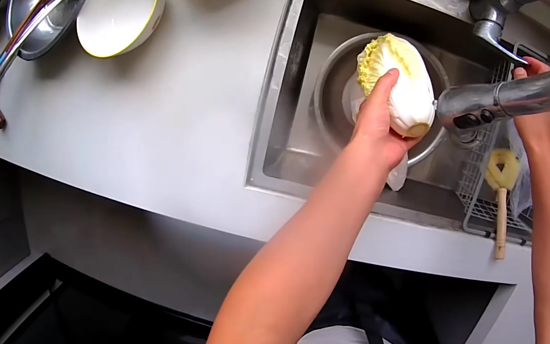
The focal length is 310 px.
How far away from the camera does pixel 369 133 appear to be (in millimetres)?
354

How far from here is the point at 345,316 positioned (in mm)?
516

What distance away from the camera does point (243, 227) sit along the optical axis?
0.55 meters

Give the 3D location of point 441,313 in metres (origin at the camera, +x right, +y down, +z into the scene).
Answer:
(0.604, 0.525, 0.943)

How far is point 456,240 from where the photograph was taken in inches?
19.68

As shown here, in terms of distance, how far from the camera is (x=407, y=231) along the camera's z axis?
0.50m

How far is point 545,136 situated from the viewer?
0.28m

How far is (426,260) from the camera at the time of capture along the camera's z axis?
498 mm

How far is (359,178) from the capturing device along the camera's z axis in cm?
33.3

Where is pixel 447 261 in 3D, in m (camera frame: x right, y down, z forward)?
(0.318, 0.166, 0.497)

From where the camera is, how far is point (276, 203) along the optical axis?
530 millimetres

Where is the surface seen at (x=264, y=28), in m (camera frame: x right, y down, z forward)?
(-0.024, -0.231, 0.465)
